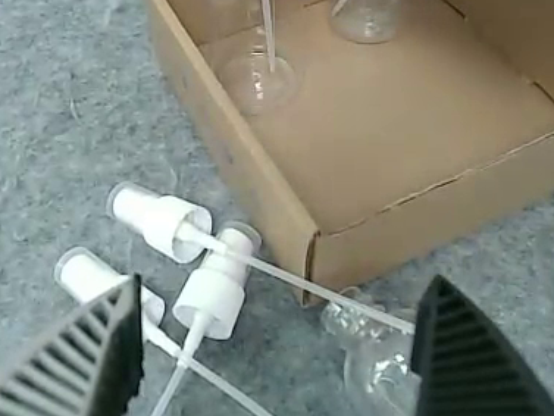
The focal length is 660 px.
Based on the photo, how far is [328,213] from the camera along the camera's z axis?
0.280 m

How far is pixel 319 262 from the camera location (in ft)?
0.749

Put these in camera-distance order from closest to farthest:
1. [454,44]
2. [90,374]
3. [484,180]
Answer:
[90,374] < [484,180] < [454,44]

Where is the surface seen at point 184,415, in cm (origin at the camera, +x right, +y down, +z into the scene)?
(-3.2, 7.1, 22.7)

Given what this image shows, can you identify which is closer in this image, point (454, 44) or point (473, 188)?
point (473, 188)

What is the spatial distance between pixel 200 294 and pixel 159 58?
13.4 cm

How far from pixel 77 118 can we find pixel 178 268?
96 millimetres

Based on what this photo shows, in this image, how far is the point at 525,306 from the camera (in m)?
0.251

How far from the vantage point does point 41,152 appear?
29.1 centimetres

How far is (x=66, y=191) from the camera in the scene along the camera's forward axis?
27.9 centimetres

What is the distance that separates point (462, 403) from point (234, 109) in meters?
0.166

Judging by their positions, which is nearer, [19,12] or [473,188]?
[473,188]

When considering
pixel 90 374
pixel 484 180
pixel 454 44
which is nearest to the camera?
pixel 90 374

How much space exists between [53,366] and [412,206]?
157 millimetres

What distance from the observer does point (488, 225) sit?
0.884 ft

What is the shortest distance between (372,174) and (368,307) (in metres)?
0.068

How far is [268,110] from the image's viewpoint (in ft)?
1.018

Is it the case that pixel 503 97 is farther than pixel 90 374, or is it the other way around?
pixel 503 97

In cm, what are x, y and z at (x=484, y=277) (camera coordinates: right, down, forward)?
(7.7, 2.6, 25.8)

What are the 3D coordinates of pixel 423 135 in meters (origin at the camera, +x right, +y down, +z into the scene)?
(0.065, -0.032, 0.301)

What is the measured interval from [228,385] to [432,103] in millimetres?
164

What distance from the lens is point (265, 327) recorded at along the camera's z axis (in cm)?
24.4

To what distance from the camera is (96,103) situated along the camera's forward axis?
0.307 meters
